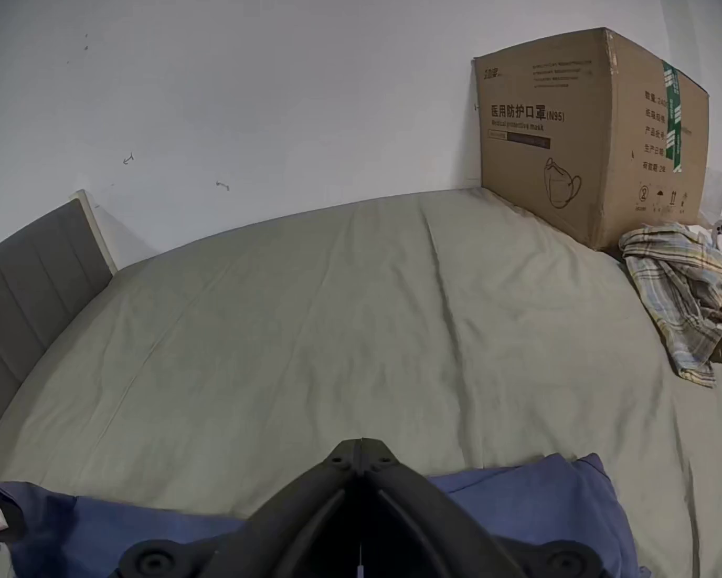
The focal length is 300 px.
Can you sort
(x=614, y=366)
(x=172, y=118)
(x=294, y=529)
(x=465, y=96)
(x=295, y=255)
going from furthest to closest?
(x=465, y=96) > (x=172, y=118) > (x=295, y=255) > (x=614, y=366) > (x=294, y=529)

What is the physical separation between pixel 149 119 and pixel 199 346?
89.5cm

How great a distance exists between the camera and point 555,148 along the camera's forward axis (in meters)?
0.592

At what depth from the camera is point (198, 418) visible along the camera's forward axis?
0.304m

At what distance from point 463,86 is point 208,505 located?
4.066 feet

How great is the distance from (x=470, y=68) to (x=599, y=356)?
1.023 m

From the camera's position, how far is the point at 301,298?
19.83 inches

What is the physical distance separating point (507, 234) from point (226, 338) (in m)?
0.612

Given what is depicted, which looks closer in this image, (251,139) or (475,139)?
(251,139)

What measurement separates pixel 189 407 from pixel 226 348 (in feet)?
0.369

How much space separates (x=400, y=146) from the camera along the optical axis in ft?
3.139

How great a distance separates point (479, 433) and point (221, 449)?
267 millimetres

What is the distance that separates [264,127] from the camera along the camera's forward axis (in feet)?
2.830

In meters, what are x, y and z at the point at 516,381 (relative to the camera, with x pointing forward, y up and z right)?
(0.289, -0.099, 0.172)

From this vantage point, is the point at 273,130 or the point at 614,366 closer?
the point at 614,366

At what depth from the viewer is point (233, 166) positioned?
90.6 centimetres

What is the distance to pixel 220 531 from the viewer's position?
178 millimetres

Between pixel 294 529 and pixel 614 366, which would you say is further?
pixel 614 366

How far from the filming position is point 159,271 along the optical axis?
0.799m

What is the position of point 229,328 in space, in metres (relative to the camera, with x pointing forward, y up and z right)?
(0.457, -0.062, -0.217)

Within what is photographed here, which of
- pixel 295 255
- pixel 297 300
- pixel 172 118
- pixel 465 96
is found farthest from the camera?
pixel 465 96

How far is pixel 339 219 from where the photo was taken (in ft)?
2.799

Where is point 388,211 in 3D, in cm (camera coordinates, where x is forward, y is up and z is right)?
(86.4, 22.9, 8.1)
